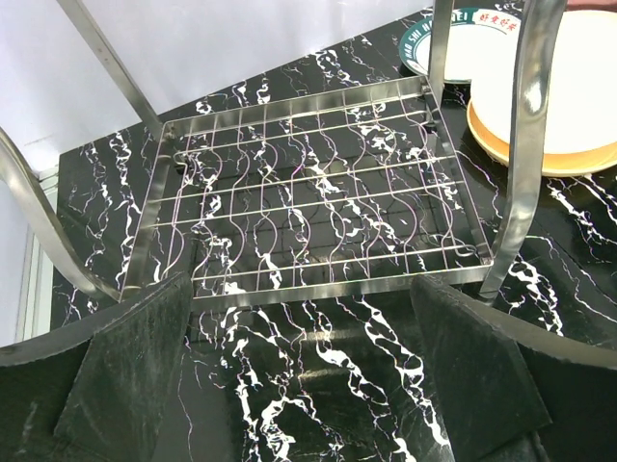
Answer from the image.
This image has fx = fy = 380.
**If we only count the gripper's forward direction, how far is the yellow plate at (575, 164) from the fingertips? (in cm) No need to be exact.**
Approx. 26cm

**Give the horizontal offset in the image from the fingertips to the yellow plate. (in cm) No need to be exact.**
Right 30cm

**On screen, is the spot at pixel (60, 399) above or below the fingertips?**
Below

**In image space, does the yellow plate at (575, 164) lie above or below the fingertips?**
Above

